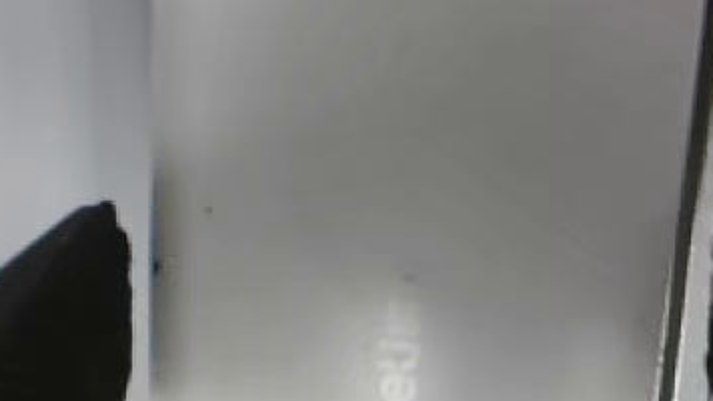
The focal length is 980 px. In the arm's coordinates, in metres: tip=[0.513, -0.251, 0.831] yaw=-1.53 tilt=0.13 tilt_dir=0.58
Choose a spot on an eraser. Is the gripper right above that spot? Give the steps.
Eraser: pixel (421, 75)
Where the gripper would land: (415, 264)
Error right in the image ≈ 0.001 m
Error up in the image ≈ 0.024 m
Image right, in the arm's axes = (cos(yaw), sin(yaw)) = (cos(-1.53), sin(-1.53)) = (0.041, -0.999)
Image up, in the arm's axes = (-sin(yaw), cos(yaw)) = (0.999, 0.041)
Move = error right × image right + error up × image up = 0.001 × (0.041, -0.999) + 0.024 × (0.999, 0.041) = (0.024, 0.000) m
Goal = tip + move = (0.513, -0.251) + (0.024, 0.000) = (0.537, -0.251) m
Length of the move = √(0.024² + 0.000²) = 0.024 m
Lined up (within 0.02 m)? 0.024 ≥ 0.02, so no
